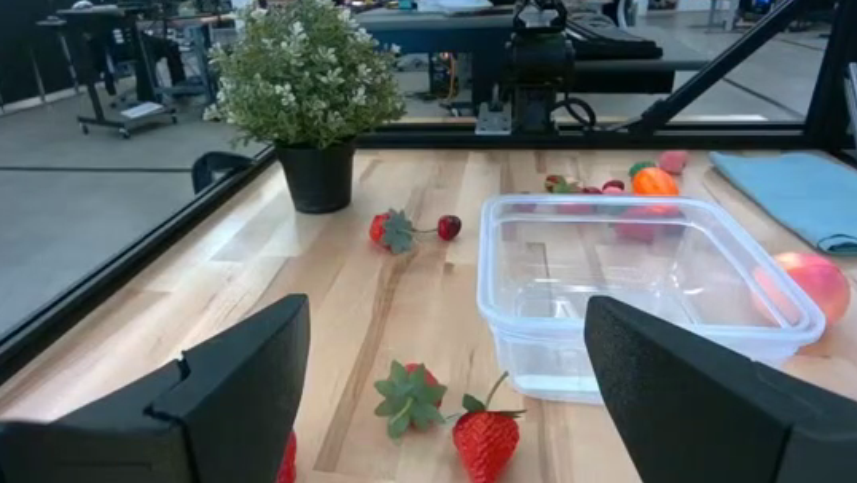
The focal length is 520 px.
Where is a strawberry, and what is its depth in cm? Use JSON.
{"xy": [485, 434], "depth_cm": 25.4}
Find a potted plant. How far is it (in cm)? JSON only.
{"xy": [308, 93], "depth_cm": 46.8}
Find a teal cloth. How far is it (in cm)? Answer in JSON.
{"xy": [835, 206], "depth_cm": 47.0}
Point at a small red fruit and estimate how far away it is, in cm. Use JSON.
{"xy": [450, 223], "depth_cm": 47.7}
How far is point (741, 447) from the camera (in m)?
0.065
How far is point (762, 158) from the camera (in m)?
0.602
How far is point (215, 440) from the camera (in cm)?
6.4
